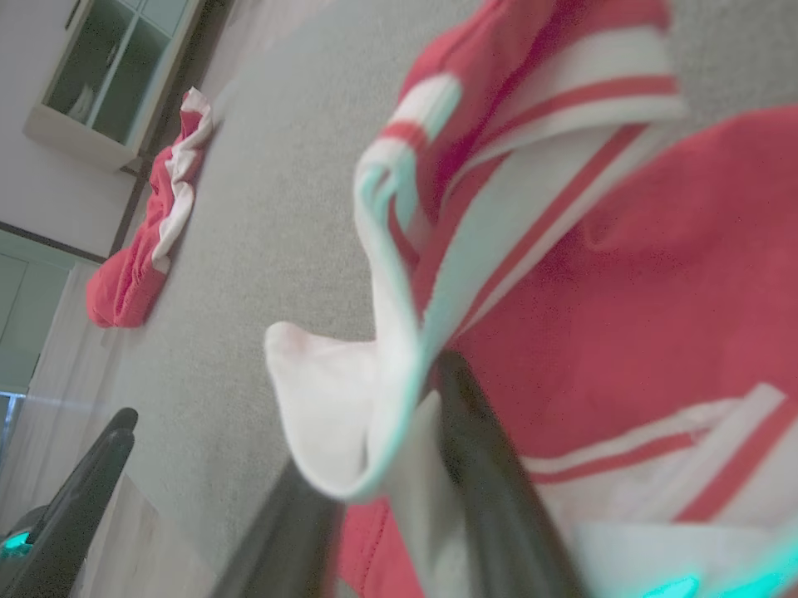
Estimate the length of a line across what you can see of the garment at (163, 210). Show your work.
Physical size: about 25.1 cm
Opposite edges: (104, 326), (211, 117)
Size in pixels = sqrt((211 - 104)^2 + (326 - 117)^2) = 235 px
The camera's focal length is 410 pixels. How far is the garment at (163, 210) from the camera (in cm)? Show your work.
Depth = focal length * physical size / size in pixels = 410 * 25.1 / 235 = 43.8 cm
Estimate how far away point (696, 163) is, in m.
0.11
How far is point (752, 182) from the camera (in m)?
0.10
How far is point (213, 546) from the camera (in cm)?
26.9
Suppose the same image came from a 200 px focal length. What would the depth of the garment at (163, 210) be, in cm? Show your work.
Depth = focal length * physical size / size in pixels = 200 * 25.1 / 235 = 21.4 cm
